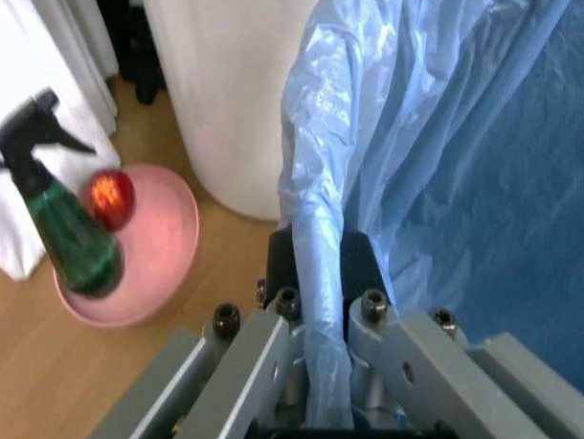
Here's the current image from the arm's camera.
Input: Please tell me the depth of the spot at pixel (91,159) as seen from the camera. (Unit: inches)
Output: I'd say 17.8 in.
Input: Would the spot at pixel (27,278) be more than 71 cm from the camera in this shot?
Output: Nope.
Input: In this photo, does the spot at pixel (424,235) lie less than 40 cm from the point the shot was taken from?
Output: Yep.
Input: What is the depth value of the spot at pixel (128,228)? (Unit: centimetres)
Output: Estimated at 49.7 cm.
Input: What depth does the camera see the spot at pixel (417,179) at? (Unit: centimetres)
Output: Approximately 21.6 cm.
